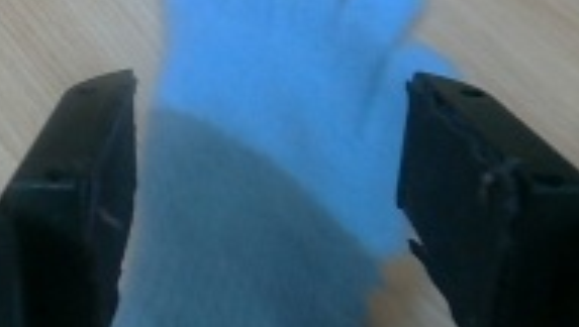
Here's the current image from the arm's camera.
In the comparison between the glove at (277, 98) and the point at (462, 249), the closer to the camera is the point at (462, 249).
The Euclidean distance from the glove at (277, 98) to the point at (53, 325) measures four inches.
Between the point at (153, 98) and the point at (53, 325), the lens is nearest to the point at (53, 325).
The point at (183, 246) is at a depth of six inches.
